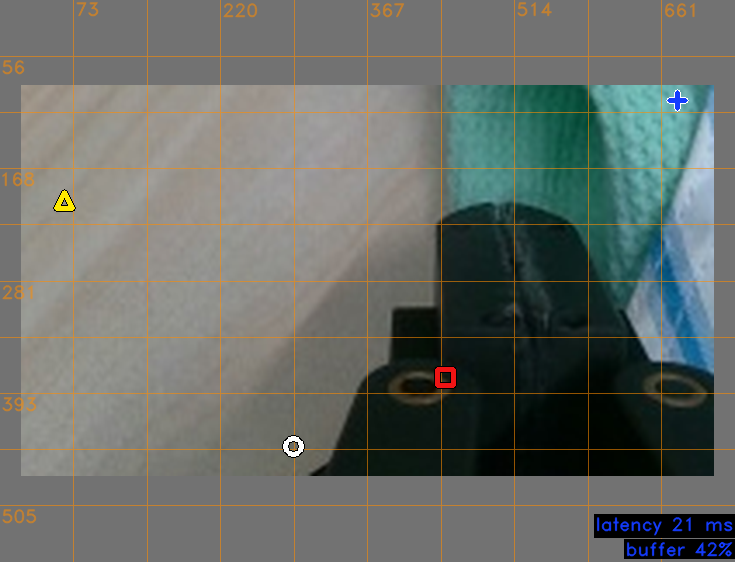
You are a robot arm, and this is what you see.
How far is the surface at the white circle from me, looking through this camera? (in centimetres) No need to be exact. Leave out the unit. 11
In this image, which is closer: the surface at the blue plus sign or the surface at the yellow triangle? surface at the blue plus sign
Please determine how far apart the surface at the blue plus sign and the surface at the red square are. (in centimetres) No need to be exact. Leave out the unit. 4
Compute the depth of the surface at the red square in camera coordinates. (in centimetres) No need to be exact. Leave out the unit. 7
